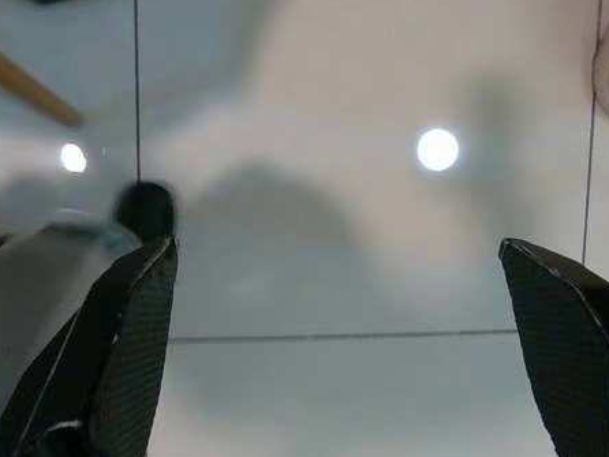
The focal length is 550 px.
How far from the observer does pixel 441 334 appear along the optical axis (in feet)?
2.241

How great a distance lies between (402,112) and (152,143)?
286 mm

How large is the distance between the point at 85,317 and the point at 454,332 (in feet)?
2.129

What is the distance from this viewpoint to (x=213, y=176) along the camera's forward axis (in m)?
0.618

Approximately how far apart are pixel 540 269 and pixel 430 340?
0.611 meters

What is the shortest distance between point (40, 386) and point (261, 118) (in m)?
0.561

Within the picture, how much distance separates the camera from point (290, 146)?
0.622 meters

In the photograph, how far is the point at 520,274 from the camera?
10.5 centimetres

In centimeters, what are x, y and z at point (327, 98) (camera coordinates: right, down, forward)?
(2.6, -14.7, 62.0)

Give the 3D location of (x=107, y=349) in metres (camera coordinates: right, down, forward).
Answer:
(-0.027, 0.016, 0.076)

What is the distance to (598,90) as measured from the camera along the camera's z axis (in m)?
0.647

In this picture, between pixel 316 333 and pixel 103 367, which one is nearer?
pixel 103 367

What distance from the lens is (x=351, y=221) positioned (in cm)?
64.3

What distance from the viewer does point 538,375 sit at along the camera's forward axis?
100 millimetres

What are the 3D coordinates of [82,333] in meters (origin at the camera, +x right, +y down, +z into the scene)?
(-0.031, 0.015, 0.078)

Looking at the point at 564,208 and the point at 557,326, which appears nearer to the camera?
the point at 557,326

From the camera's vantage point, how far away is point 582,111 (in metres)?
0.663

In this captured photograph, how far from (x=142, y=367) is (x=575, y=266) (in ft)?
0.237

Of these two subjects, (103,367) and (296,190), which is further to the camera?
(296,190)

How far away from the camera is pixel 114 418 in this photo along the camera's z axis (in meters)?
0.076
